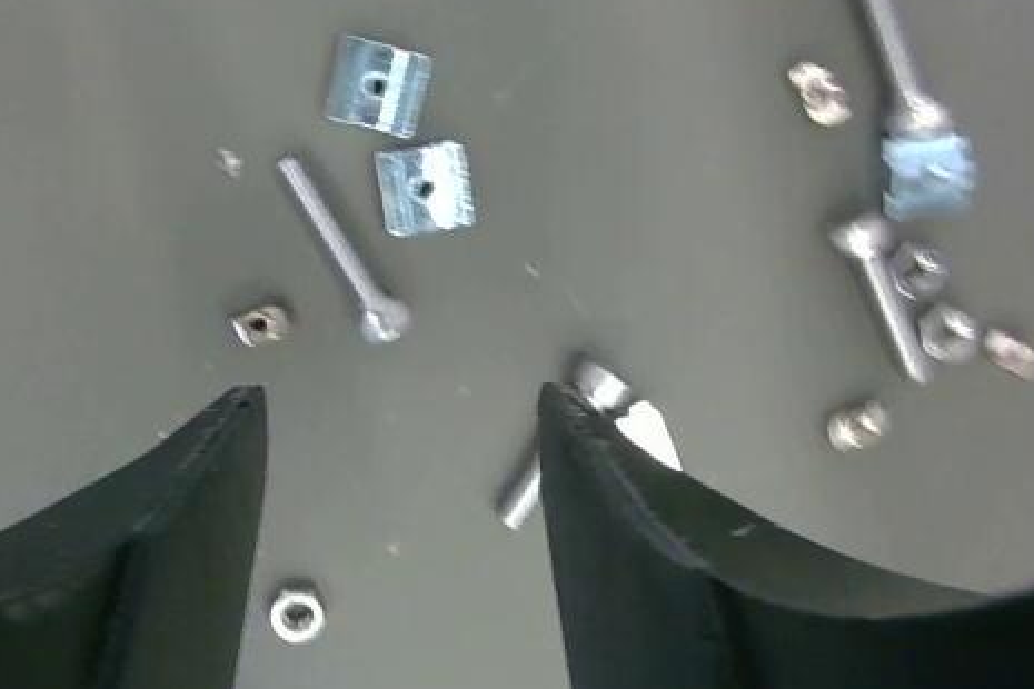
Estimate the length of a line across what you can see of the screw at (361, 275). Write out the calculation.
Real size ≈ 4.3 cm
Edges: (314, 183), (394, 339)
Size in the image = sqrt((394 - 314)^2 + (339 - 183)^2) = 175 px
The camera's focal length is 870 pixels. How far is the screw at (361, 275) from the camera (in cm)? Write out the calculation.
Depth = focal length * real size / size in the image = 870 * 4.3 / 175 = 21.4 cm
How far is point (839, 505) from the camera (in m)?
0.235
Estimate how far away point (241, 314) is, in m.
0.213
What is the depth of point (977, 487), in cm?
23.8
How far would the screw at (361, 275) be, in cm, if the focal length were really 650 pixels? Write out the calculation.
Depth = focal length * real size / size in the image = 650 * 4.3 / 175 = 16.0 cm
